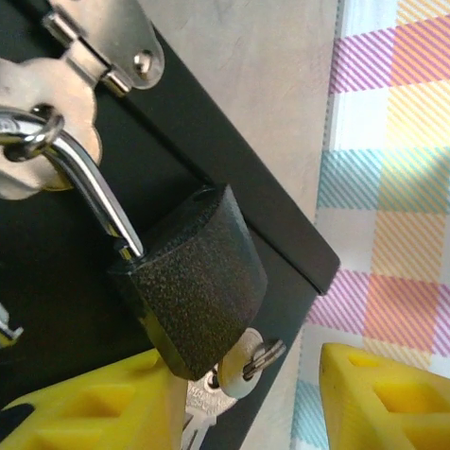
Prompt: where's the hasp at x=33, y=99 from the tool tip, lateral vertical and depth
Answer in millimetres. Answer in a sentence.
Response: The three-part move needed to put the fingertips on the hasp at x=33, y=99 is 38 mm to the left, 64 mm up and 2 mm back.

